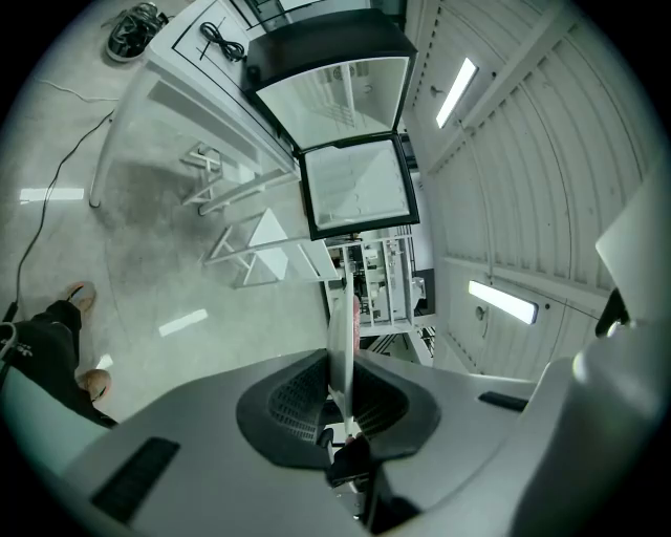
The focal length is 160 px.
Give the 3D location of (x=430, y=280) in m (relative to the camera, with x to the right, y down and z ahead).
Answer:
(2.592, 0.256, 3.893)

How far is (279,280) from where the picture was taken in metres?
1.07

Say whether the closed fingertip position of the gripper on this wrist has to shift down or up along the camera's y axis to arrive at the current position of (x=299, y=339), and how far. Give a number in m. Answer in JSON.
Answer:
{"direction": "down", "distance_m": 0.901}

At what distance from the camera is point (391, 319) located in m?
3.31

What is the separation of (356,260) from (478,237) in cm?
228.5

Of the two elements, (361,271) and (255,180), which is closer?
(255,180)

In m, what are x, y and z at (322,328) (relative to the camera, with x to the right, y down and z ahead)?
(-0.225, 1.148, 3.052)

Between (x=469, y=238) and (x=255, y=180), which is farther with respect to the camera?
(x=469, y=238)

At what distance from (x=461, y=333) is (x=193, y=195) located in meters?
4.36

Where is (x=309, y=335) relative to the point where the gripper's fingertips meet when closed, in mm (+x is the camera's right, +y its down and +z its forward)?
(-394, 983, 2346)

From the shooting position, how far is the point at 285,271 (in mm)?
1146

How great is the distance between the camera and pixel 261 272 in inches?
58.71

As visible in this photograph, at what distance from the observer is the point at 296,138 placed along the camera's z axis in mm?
557

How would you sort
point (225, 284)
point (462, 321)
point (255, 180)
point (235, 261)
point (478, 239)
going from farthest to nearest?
point (462, 321) → point (478, 239) → point (235, 261) → point (225, 284) → point (255, 180)

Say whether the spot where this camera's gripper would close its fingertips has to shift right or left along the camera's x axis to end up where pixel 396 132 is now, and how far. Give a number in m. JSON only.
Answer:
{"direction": "right", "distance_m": 0.267}

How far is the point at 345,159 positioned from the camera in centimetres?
60.5

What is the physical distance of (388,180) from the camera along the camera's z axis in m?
0.59

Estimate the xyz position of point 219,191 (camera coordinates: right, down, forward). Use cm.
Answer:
(-88.8, -62.2, 101.0)

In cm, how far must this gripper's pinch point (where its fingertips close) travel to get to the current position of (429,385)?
6.4

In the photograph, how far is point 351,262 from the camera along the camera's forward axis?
337.1cm

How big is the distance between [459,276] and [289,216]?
333.8 cm

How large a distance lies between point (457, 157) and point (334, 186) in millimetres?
2982

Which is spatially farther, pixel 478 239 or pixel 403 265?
pixel 403 265

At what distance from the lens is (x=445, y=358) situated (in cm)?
312.5

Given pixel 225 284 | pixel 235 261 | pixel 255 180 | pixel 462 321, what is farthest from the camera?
pixel 462 321

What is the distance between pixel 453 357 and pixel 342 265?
3196 millimetres

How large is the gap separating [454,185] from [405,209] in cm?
294.6
